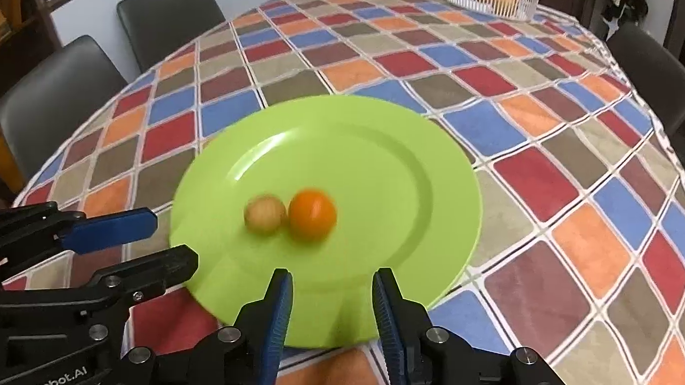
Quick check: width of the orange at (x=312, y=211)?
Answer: 29 mm.
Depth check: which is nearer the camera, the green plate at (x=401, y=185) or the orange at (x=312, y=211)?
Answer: The orange.
